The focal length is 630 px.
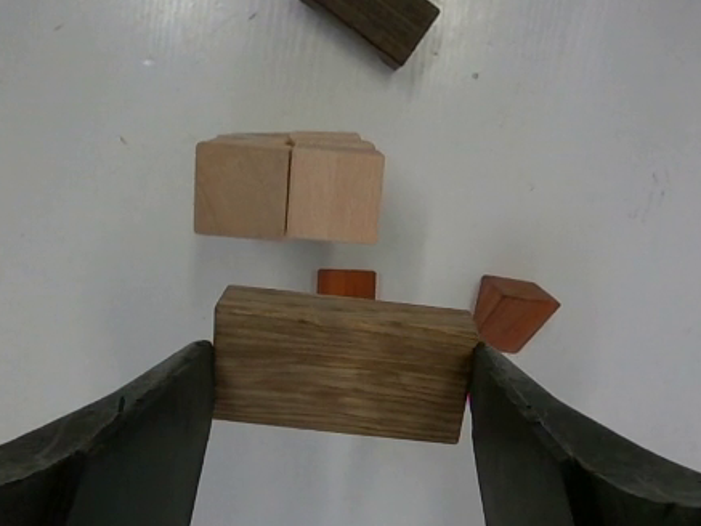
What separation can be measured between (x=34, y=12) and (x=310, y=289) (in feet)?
0.620

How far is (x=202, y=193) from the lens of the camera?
0.679ft

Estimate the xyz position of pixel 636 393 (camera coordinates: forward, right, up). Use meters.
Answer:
(0.358, 0.165, -0.076)

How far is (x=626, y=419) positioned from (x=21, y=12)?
0.386 meters

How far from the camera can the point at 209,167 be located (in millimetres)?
205

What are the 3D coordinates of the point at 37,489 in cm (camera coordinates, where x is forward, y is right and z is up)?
(7.0, -3.5, -2.5)

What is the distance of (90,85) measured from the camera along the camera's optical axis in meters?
0.312

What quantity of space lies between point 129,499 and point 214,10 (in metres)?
0.264

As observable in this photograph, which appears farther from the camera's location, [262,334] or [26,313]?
[26,313]

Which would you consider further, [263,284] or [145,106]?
[263,284]

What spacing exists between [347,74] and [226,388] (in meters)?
0.210

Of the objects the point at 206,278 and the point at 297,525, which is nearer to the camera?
the point at 206,278

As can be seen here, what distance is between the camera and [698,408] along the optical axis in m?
0.361

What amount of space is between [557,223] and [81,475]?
297 millimetres

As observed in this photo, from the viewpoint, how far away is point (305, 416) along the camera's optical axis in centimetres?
14.7

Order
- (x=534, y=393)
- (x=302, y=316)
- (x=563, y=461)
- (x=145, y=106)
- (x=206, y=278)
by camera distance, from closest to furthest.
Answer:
(x=563, y=461), (x=534, y=393), (x=302, y=316), (x=145, y=106), (x=206, y=278)

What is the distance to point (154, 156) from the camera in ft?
1.051

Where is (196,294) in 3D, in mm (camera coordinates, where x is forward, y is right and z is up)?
(337, -82, -17)

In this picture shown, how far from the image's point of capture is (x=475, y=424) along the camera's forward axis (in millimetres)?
136

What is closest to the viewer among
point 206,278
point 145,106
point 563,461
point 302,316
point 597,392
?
point 563,461

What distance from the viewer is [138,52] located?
0.309m

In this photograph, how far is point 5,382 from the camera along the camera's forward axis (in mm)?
345

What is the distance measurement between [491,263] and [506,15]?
0.412 ft
